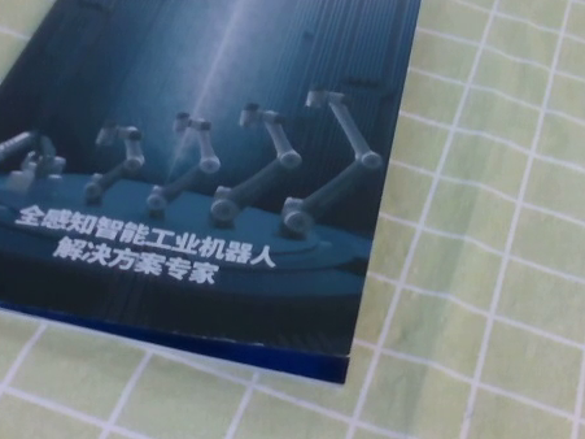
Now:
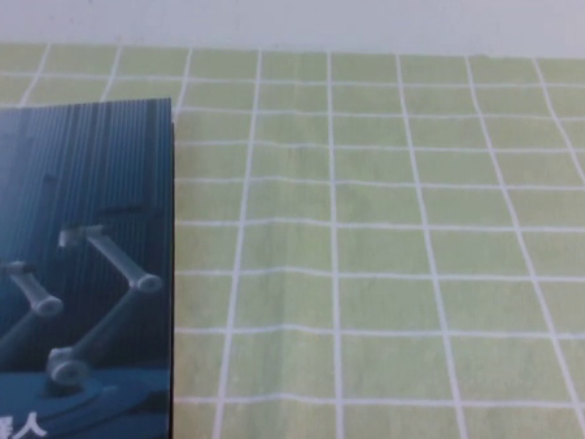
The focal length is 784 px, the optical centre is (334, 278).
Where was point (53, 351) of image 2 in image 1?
[288, 199]
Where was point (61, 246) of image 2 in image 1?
[307, 105]
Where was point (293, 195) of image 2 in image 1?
[505, 112]
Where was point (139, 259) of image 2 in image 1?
[367, 135]
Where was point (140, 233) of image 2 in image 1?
[371, 114]
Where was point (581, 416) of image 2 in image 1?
out of view
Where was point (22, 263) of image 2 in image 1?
[275, 113]
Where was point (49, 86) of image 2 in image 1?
out of view
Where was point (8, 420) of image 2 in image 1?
[249, 246]
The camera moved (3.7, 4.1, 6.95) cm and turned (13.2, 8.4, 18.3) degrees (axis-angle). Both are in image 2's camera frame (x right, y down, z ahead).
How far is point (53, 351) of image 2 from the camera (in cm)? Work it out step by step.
In image 1: (288, 199)
Lens distortion: small
Corrected for the turn = (288, 199) rotated by (-13.2, -8.4, -18.3) degrees = (178, 416)
Shift in x = 178 - 53 = 125 px
Pixels from centre = 178 - 334 = -156 px
Depth = (focal length · move right - pixels from centre · move ahead) / shift = (784 · 3.7 - (-156) · 6.95) / 125 = (2900.8 - (-1084.2)) / 125 = 3985 / 125 = 31.9 cm
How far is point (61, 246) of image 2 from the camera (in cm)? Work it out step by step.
In image 1: (307, 105)
Lens distortion: small
Corrected for the turn = (307, 105) rotated by (-13.2, -8.4, -18.3) degrees = (169, 320)
Shift in x = 169 - 61 = 108 px
Pixels from centre = 169 - 334 = -165 px
Depth = (focal length · move right - pixels from centre · move ahead) / shift = (784 · 3.7 - (-165) · 6.95) / 108 = (2900.8 - (-1146.75)) / 108 = 4047.55 / 108 = 37.5 cm
